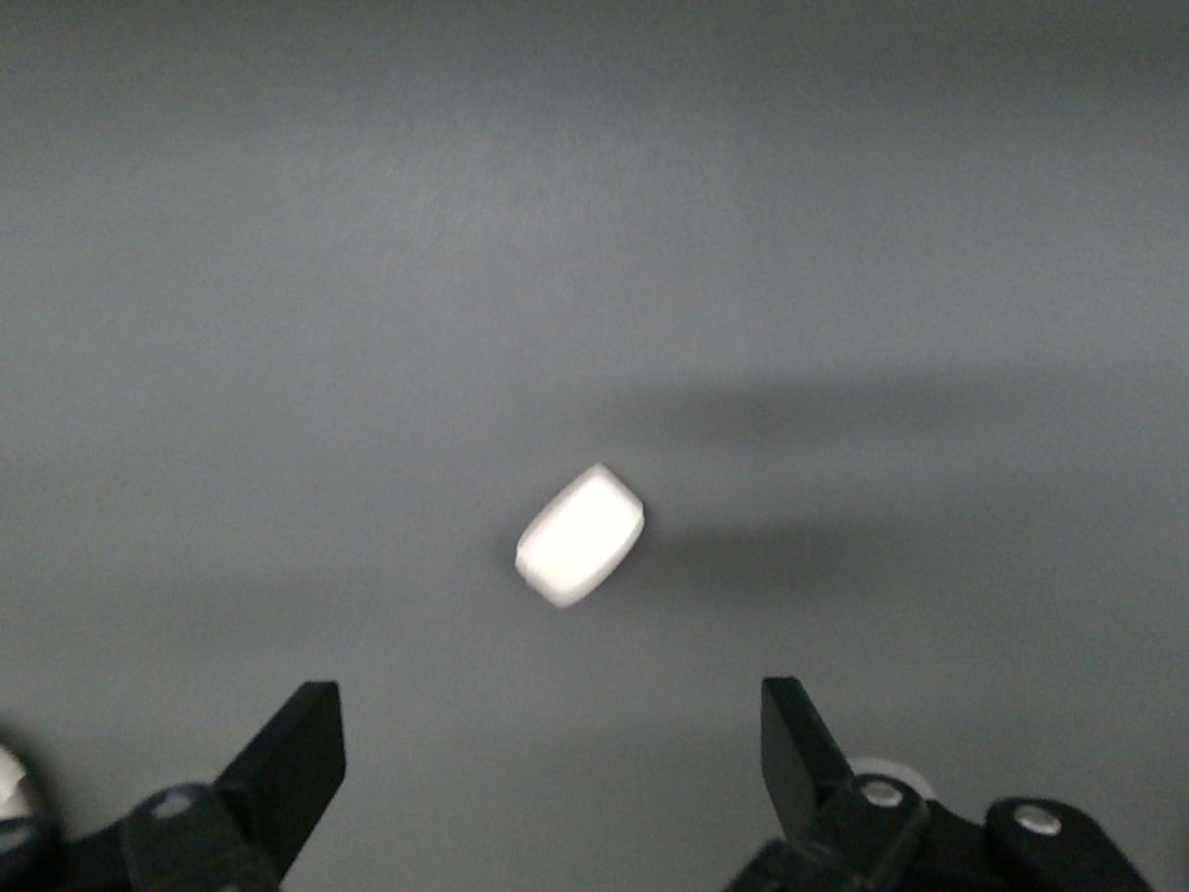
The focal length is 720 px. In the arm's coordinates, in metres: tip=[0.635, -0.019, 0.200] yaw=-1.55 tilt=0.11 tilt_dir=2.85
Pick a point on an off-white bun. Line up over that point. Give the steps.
Off-white bun: at (582, 534)
Going straight down, the gripper lands at: (591, 508)
Offset right in the image ≈ -0.004 m
Offset up in the image ≈ -0.012 m
Image right, in the arm's axes = (cos(yaw), sin(yaw)) = (cos(-1.55), sin(-1.55)) = (0.021, -1.000)
Image up, in the arm's axes = (-sin(yaw), cos(yaw)) = (1.000, 0.021)
Move = offset right × image right + offset up × image up = -0.004 × (0.021, -1.000) + (-0.012) × (1.000, 0.021) = (-0.012, 0.004) m
New position = tip + move = (0.635, -0.019) + (-0.012, 0.004) = (0.623, -0.015) m
Length of the move = √((-0.012)² + 0.004²) = 0.013 m
Lined up before moving (within 0.02 m)? 0.013 < 0.02, so yes
